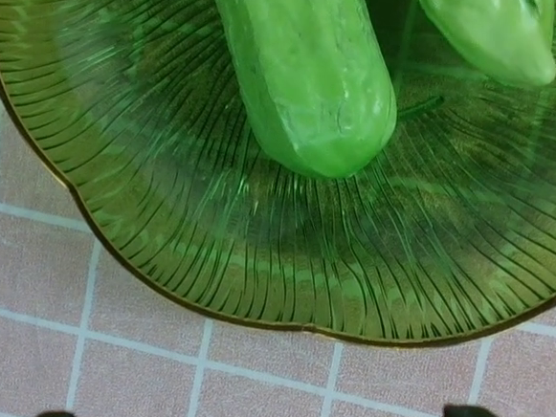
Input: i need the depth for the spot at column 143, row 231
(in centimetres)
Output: Roughly 29.4 centimetres.
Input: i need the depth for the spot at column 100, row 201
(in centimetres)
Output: Roughly 29.3 centimetres.
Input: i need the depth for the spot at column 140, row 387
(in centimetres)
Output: Roughly 32.5 centimetres.
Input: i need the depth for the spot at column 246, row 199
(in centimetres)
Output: Roughly 31.6 centimetres.
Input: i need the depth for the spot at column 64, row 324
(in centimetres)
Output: Roughly 32.9 centimetres.
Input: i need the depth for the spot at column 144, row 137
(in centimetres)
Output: Roughly 31.5 centimetres.
